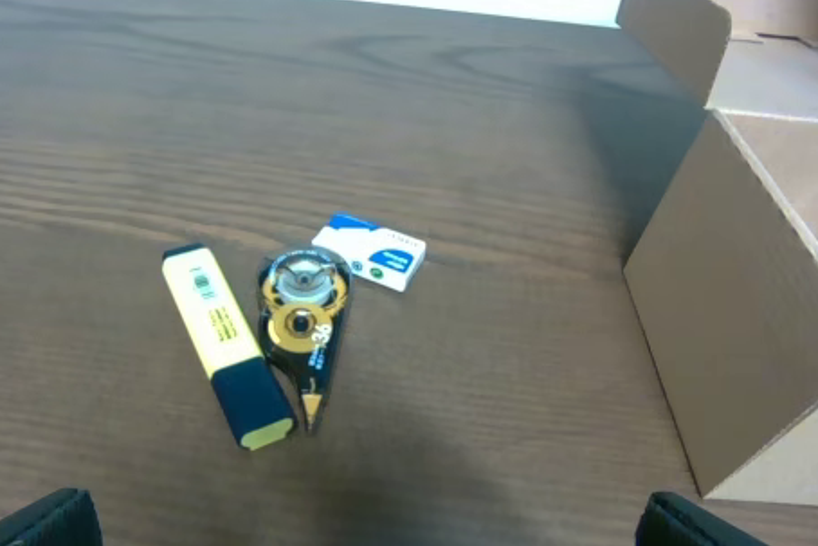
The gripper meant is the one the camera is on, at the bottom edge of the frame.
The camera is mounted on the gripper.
**Question:** Approach-axis distance from fingertips to the yellow plastic highlighter at (226, 343), please. I need it in millimetres. Leave out the unit.
**Answer:** 152

**Question:** In which direction and by how much should the end effector translate sideways to align with the yellow plastic highlighter at (226, 343) (millimetres)? Leave out the unit. Positive means left.
**Answer:** 59

**Question:** Do you know how far the fingertips are from the small blue-and-white packet at (372, 256) (millimetres)? Leave out the unit.
**Answer:** 215

**Question:** Give the straight-line distance between the round yellow-and-black tape dispenser at (301, 307) and the tool tip. I need it in millimetres. Leave out the unit.
**Answer:** 184

